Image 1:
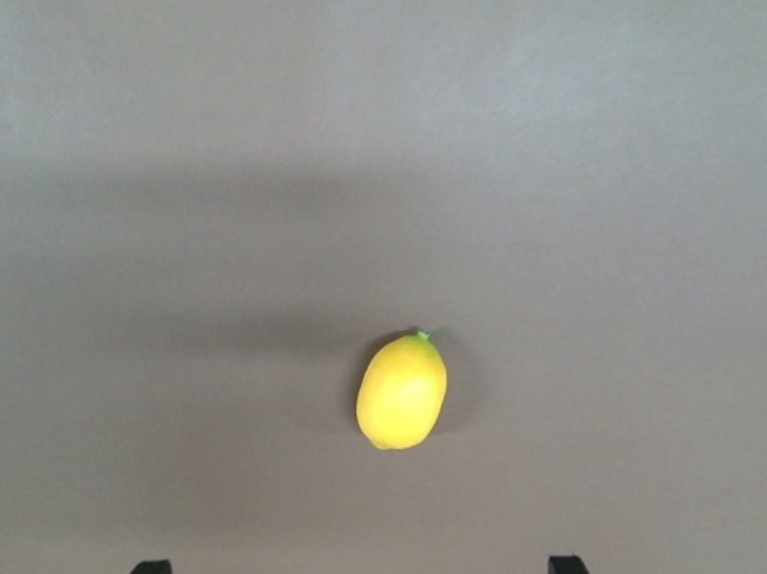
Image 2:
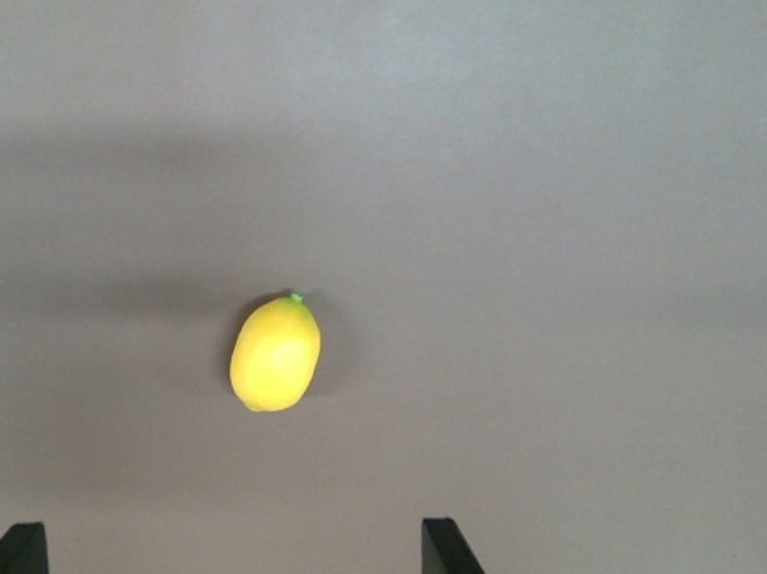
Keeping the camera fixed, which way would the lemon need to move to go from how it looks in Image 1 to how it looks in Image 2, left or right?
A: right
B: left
B

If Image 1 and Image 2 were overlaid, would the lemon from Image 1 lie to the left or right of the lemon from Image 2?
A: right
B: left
A

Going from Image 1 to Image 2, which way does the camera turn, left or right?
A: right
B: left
A

